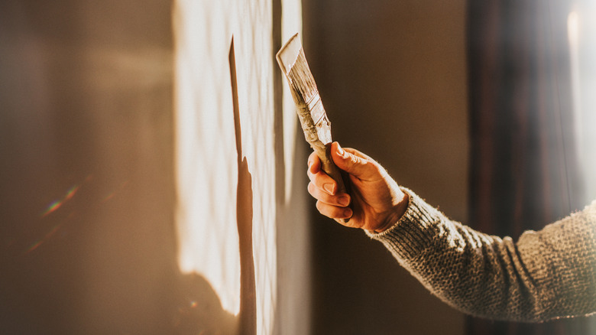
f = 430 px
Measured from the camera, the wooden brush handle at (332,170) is 19.2 in away.
